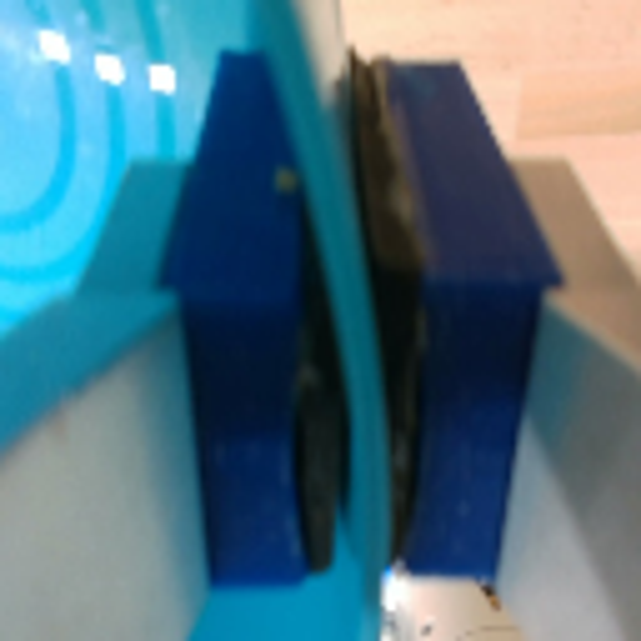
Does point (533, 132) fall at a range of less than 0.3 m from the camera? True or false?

False.

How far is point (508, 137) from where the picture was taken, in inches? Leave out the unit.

17.6

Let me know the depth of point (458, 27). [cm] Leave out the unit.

41.6

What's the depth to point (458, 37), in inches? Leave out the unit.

16.5

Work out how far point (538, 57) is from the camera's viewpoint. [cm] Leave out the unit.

42.4

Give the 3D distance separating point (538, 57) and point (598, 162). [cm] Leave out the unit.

7.8

